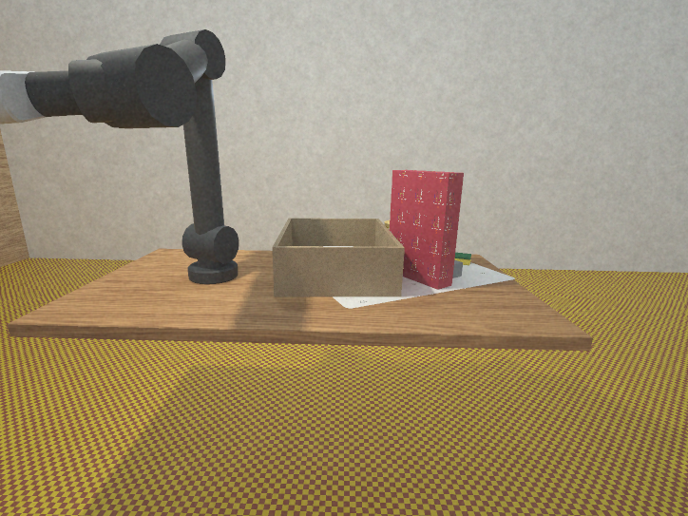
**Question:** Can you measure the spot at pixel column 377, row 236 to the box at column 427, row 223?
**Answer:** 27.3 cm

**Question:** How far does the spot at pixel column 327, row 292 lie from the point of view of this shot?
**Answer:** 85.2 cm

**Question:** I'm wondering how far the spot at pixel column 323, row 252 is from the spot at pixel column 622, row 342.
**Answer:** 219.4 cm

